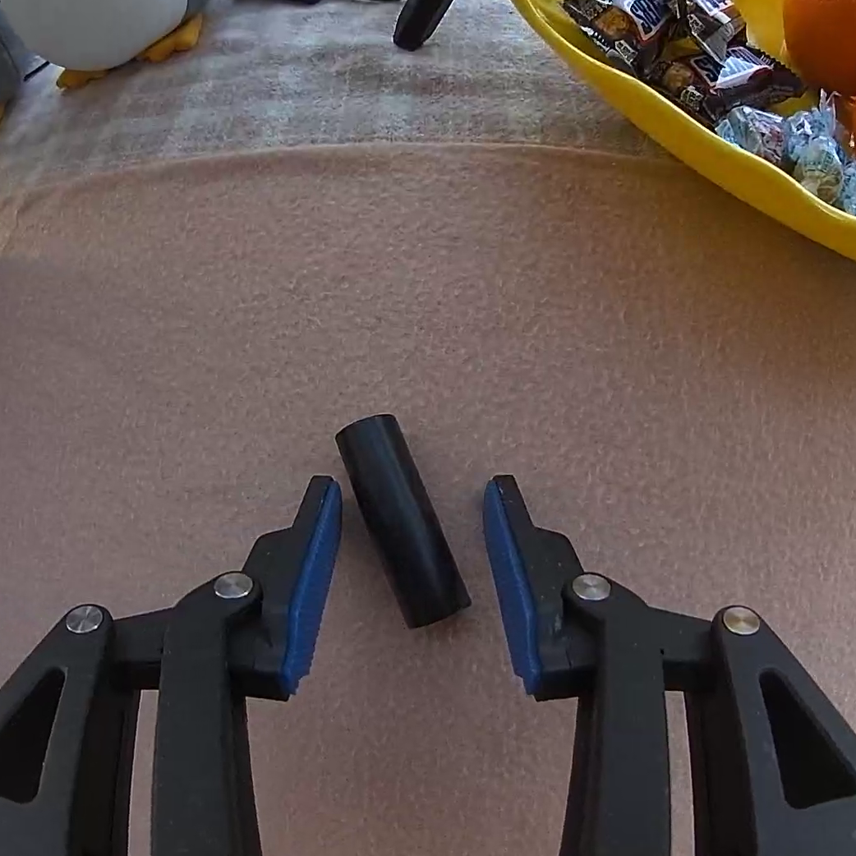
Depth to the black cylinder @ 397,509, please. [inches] 4.5 in
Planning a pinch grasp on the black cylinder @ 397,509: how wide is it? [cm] 1.6 cm
